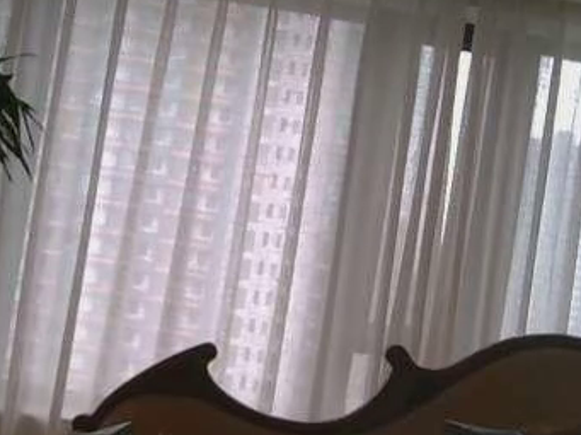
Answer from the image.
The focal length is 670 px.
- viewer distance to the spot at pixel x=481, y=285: 2.61 meters
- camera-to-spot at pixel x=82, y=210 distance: 2.49 meters
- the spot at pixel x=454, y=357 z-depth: 2.50 meters
